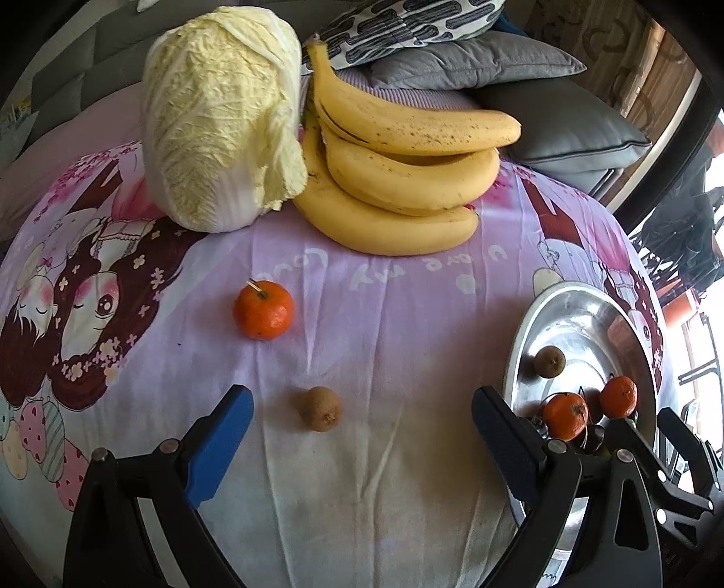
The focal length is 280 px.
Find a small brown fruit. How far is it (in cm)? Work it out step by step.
Pixel: (320, 407)
Edge pixels: (301, 419), (340, 399)
Size in the image = √((340 - 301)² + (419 - 399)²) = 44 px
Actual size ≈ 2.4 cm
Distance from the camera = focal length × actual size / size in the image = 280 × 2.4 / 44 = 15.3 cm
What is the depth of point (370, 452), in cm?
14.9
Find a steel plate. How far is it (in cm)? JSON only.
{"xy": [574, 317], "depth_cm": 20.3}
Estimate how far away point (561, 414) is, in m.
0.146
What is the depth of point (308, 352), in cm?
17.1
